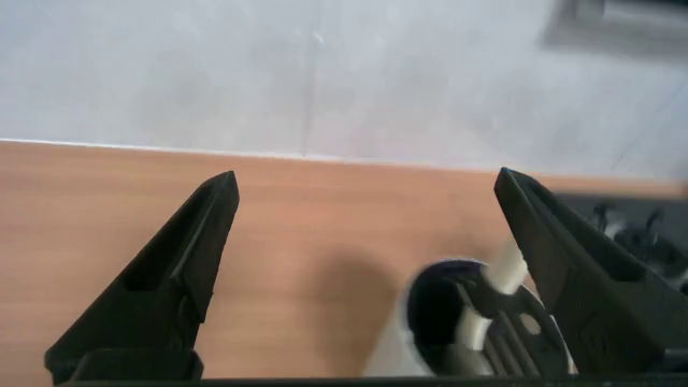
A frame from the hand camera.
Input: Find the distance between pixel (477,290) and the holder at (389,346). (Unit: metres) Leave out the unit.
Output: 0.101
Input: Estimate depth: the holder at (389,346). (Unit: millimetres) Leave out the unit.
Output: 327
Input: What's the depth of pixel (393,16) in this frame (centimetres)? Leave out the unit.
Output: 63.3
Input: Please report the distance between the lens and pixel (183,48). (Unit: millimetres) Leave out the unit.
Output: 622
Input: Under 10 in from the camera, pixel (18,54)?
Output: no
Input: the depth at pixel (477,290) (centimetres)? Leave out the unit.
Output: 33.8
